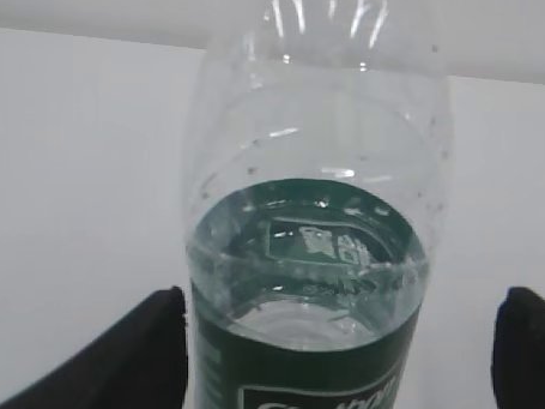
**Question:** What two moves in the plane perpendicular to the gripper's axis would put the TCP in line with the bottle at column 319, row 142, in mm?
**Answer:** left by 7, then down by 41

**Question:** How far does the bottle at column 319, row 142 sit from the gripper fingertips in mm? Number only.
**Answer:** 215

